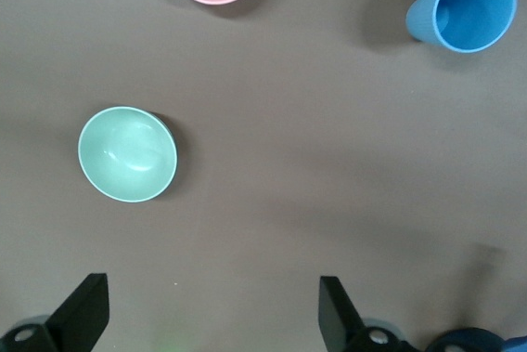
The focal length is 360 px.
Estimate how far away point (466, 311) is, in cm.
59.5
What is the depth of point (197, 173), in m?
0.545
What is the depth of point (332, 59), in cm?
48.9
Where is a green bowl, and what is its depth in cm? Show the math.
Location: (125, 146)
Opposite edges: (78, 154), (176, 154)
Apparent span = 176 - 78 = 98 px
Real span ≈ 13.4 cm
Depth = focal length × real span / apparent span = 360 × 13.4 / 98 = 49.2 cm
